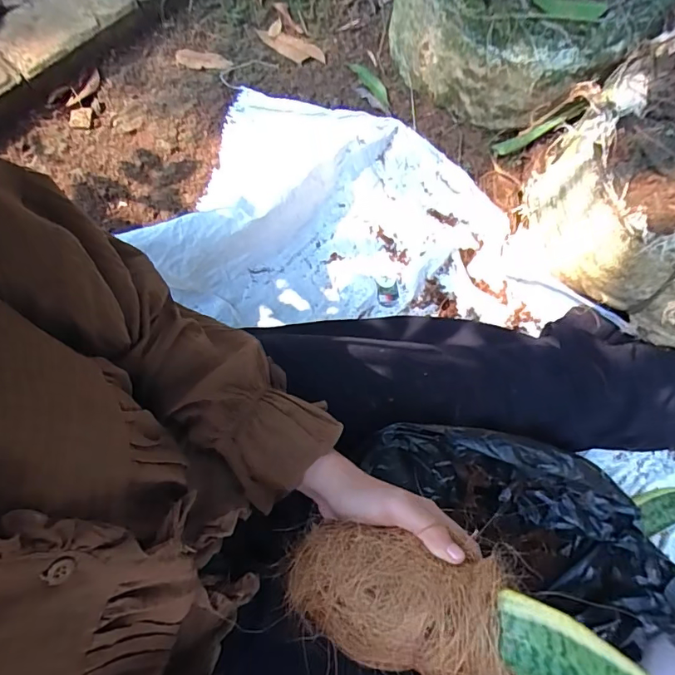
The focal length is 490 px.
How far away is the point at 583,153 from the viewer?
1.869 feet

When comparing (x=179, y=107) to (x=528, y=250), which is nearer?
(x=528, y=250)

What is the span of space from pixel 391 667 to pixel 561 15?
2.348ft

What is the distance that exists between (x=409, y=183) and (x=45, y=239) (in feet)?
1.828

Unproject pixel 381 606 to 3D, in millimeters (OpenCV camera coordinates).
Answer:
(27, 173, 305)

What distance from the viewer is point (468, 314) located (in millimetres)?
686

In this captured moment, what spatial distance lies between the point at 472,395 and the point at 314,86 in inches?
21.50

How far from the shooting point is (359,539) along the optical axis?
0.331 metres

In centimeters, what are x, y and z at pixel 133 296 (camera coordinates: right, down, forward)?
(-15.4, -3.0, 35.5)

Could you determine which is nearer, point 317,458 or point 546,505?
point 317,458

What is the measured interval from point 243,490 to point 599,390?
1.325 ft

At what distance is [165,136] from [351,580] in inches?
26.16

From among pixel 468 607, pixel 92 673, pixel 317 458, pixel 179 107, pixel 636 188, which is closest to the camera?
pixel 92 673

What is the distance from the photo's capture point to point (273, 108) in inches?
29.50

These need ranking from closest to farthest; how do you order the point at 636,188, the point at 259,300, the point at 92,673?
the point at 92,673 → the point at 636,188 → the point at 259,300

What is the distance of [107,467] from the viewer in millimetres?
261

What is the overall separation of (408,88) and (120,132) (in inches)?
16.88

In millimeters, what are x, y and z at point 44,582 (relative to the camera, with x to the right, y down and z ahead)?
(-146, 122, 223)

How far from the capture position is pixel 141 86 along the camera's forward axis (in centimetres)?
74.5

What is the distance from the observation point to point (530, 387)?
1.740 feet

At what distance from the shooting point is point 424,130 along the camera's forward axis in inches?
29.10

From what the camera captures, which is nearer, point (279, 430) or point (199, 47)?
point (279, 430)

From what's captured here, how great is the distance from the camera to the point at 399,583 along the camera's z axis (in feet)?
1.016
